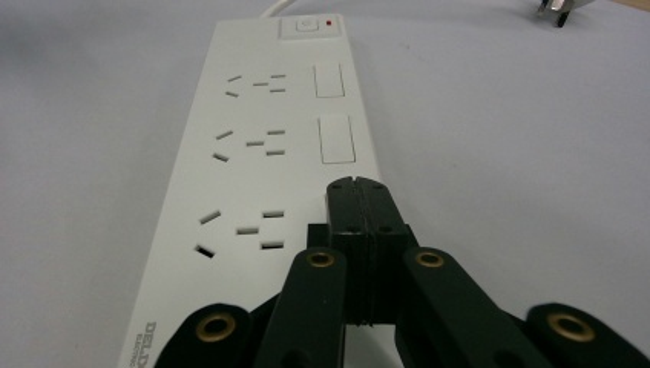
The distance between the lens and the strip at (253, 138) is 0.15 m.
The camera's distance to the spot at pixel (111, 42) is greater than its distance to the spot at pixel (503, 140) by 0.08 m.
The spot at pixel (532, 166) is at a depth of 0.16 m.
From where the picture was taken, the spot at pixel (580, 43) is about 0.23 m away.
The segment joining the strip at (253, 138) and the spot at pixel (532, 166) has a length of 0.14 m.
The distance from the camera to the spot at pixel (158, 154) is 0.18 m.
